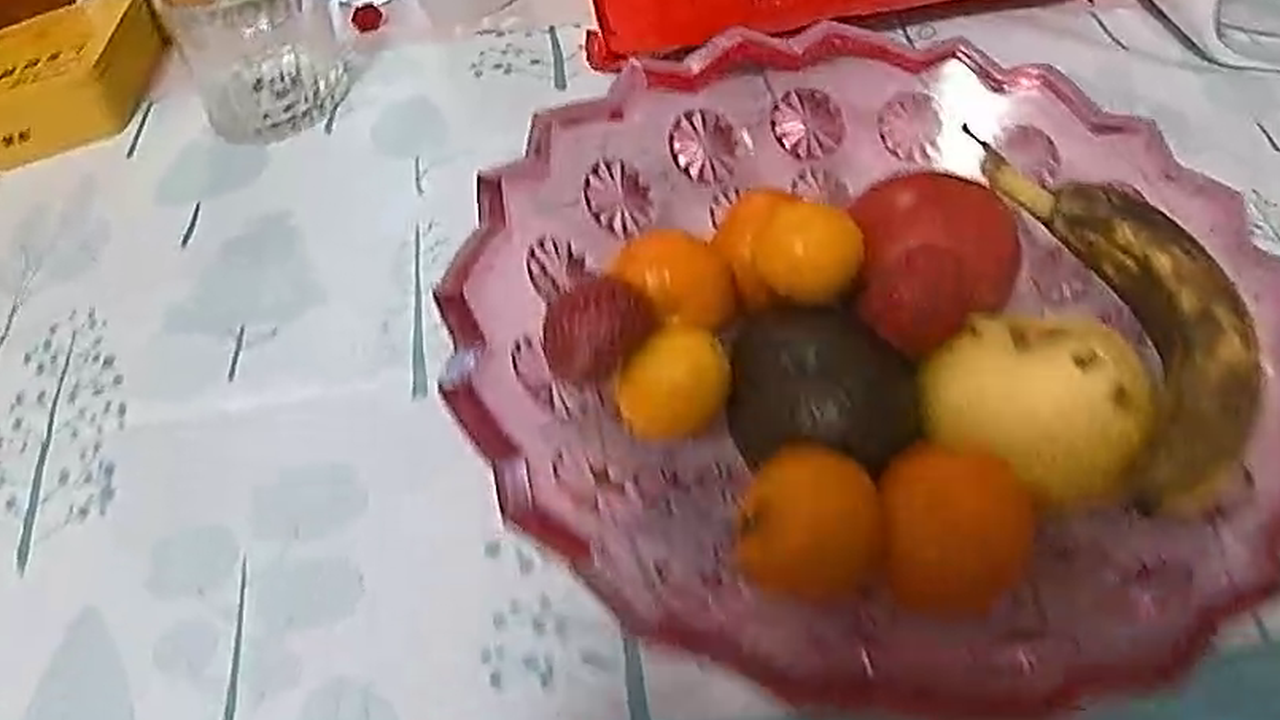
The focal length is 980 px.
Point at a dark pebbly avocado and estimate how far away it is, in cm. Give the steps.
Location: (813, 372)
Edge pixels: (733, 384), (916, 393)
Size in the image = √((916 - 733)² + (393 - 384)²) = 183 px
Real size ≈ 5.4 cm
Depth = focal length × real size / size in the image = 980 × 5.4 / 183 = 28.9 cm
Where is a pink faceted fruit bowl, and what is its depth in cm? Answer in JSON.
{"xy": [1123, 603], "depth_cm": 23.5}
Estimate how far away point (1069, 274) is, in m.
0.304
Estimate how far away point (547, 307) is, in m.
0.309
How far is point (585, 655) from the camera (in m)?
0.292
